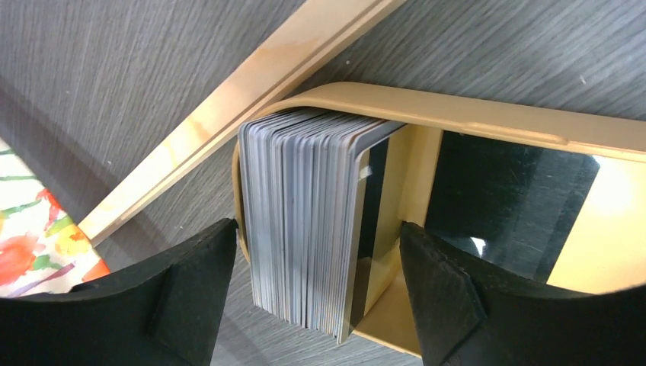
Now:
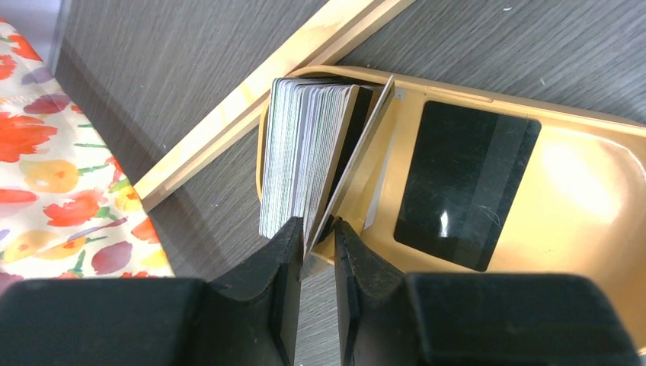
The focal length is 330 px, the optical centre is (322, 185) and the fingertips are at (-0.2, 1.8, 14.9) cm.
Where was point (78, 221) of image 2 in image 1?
[9, 278]
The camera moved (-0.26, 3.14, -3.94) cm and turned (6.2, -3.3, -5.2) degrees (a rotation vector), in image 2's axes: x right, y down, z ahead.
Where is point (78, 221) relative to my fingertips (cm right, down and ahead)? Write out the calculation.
In image 1: (9, 278)
Lens distortion: small
Without the rotation = (9, 278) rotated by (-6.2, 3.3, 5.2) degrees = (26, 284)
Parallax in y = 284 - 221 = 63 px
Pixels from centre = 284 - 185 = 99 px
Depth = (focal length · move down - pixels from centre · move ahead) / parallax = (330 · 3.14 - 99 · (-3.94)) / 63 = (1036.2 - (-390.06)) / 63 = 1426.26 / 63 = 22.6 cm
Right of the camera ≈ -17.0 cm
Down from the camera ≈ 2.5 cm
Offset = (right, down, depth) - fingertips = (-17.0, 2.5, 22.6) - (-0.2, 1.8, 14.9) = (-16.8, 0.7, 7.7) cm
If I closed now, would that point be between the fingertips? no
